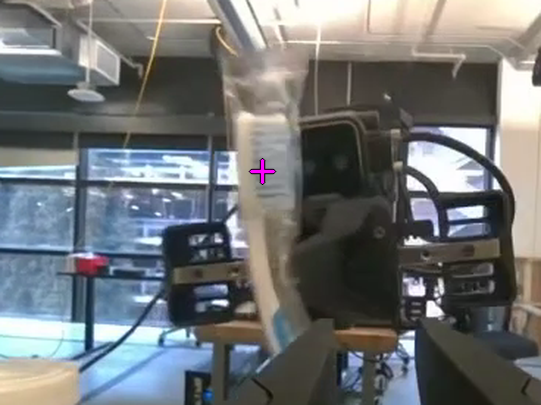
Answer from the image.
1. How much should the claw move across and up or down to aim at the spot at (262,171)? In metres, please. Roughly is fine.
0.03 m left, 0.03 m up.
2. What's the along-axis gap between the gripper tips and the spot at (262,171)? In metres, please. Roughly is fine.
0.05 m.
